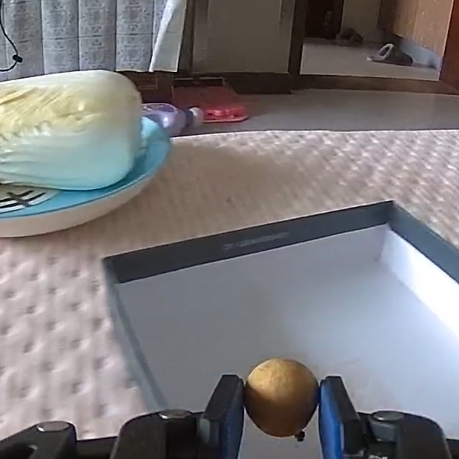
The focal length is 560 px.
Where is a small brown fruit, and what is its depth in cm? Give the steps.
Position in the image: (281, 389)
Edges: (281, 358), (281, 437)
Size in the image = 437 − 358 = 79 px
Real size ≈ 2.0 cm
Distance = focal length × real size ÷ size in the image = 560 × 2.0 ÷ 79 = 14.2 cm
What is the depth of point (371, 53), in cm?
310.6
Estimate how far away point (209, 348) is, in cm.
26.5
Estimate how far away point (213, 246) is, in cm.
27.9
